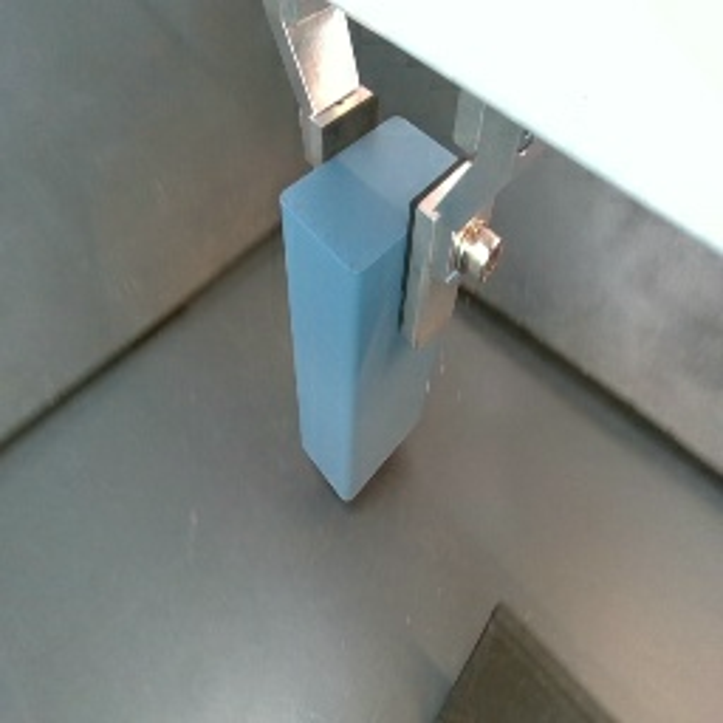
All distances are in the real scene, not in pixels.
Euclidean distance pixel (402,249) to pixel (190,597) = 0.14 m
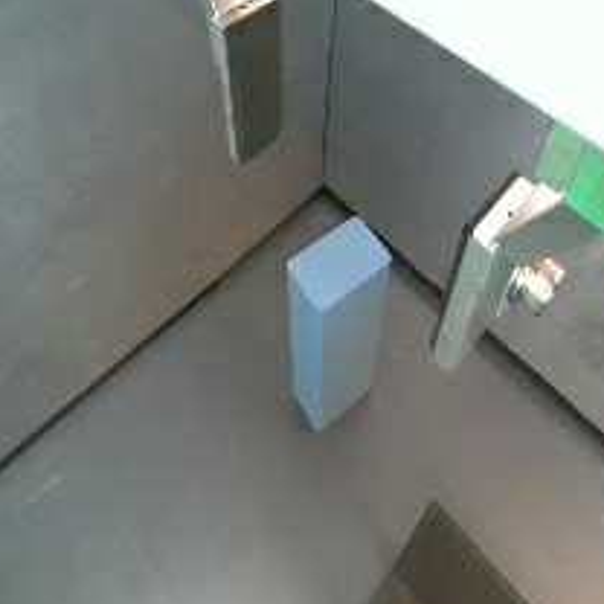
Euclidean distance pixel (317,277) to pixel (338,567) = 0.13 m
